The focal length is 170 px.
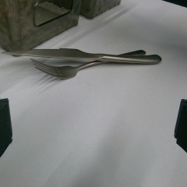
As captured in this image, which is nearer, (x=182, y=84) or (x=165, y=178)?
(x=165, y=178)

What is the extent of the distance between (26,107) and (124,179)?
116mm

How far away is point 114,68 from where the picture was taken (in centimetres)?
24.6

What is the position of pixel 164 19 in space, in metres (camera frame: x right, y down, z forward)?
(0.165, -0.174, 0.409)

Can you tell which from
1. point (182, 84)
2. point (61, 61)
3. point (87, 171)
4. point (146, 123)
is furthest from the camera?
point (182, 84)

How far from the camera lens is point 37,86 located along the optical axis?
0.637 ft

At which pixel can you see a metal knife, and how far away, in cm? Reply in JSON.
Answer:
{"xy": [69, 54], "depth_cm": 22.0}

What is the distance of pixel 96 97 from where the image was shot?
7.97 inches

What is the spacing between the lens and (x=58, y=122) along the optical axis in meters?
0.168

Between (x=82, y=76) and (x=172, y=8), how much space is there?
0.396 meters

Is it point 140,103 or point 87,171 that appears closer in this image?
point 87,171

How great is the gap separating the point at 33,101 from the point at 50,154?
0.205 ft

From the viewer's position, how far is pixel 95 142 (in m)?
0.163

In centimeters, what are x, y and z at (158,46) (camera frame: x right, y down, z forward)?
(11.6, -8.5, 31.6)

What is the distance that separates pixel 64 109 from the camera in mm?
181

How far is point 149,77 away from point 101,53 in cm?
7.8

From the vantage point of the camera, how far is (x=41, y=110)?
174 millimetres

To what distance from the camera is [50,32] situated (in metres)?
0.255
